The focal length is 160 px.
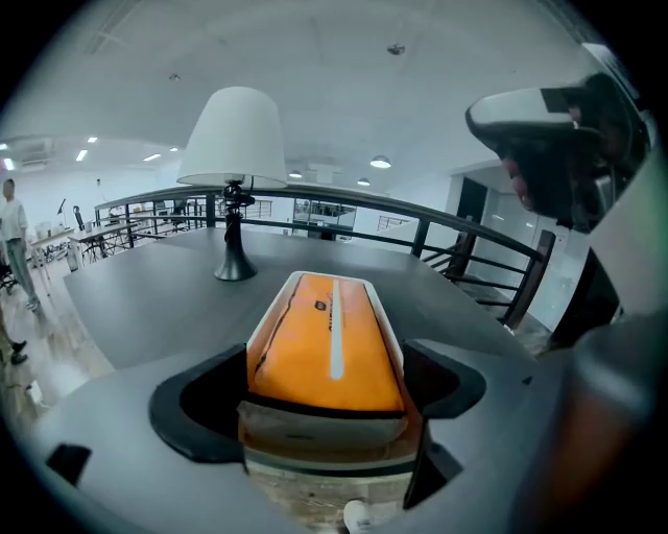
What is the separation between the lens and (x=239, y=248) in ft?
1.027

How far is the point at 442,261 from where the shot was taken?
2293 millimetres

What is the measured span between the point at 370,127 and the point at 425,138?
142.0 cm

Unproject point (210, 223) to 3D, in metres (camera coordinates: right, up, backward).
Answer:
(-0.816, 0.292, -0.893)

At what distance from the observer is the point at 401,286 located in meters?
0.393

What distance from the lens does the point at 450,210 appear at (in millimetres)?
2889

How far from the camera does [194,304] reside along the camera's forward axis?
206mm

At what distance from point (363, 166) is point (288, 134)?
107.14 inches

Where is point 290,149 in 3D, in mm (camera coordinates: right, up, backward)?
(-1395, 4086, -4642)

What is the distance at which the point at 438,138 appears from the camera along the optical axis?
95.72 inches

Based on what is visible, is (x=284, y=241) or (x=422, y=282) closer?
(x=422, y=282)

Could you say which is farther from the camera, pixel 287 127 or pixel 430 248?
pixel 287 127

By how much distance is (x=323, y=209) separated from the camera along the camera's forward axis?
7.089m

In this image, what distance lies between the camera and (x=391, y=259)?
652mm

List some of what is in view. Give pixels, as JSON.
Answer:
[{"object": "packet", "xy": [329, 345]}, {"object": "container", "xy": [325, 431]}]

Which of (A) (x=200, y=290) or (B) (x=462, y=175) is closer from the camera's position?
(A) (x=200, y=290)

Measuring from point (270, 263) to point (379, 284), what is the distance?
29.8cm

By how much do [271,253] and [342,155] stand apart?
18.257ft
